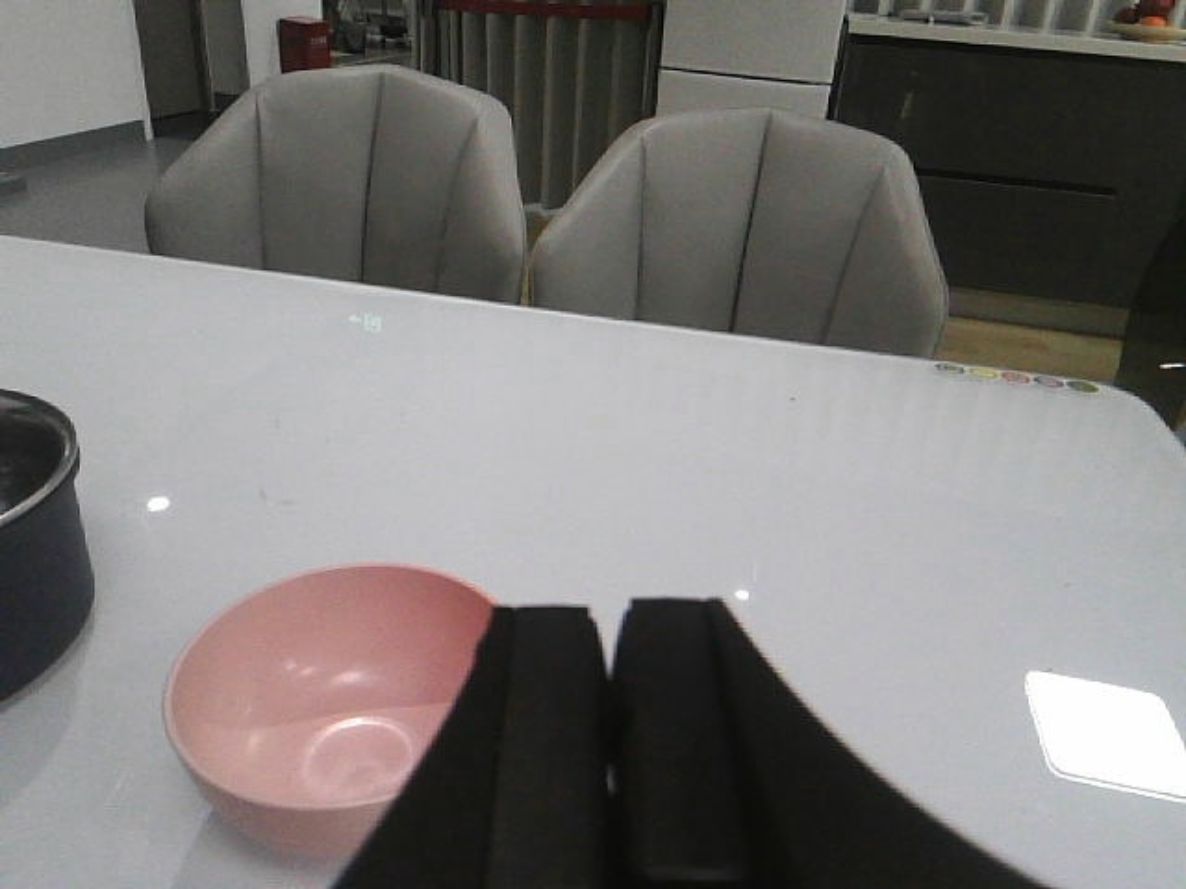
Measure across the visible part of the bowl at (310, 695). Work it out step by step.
Physical span ≈ 12.8 cm
Opposite edges: (227, 819), (391, 565)
Span in pixels = √((391 - 227)² + (819 - 565)²) = 302 px
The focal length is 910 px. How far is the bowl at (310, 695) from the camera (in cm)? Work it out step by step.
Depth = focal length × physical span / span in pixels = 910 × 12.8 / 302 = 38.6 cm
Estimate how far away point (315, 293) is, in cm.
90.6
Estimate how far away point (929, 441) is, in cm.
70.0
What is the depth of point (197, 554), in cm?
51.3
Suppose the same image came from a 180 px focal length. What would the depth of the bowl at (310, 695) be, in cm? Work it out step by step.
Depth = focal length × physical span / span in pixels = 180 × 12.8 / 302 = 7.6 cm
